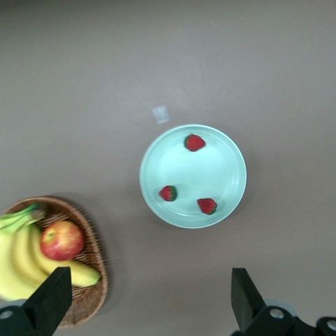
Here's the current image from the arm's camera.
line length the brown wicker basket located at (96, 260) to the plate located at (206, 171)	283 mm.
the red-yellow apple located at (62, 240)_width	78 mm.
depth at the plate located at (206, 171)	523 mm.
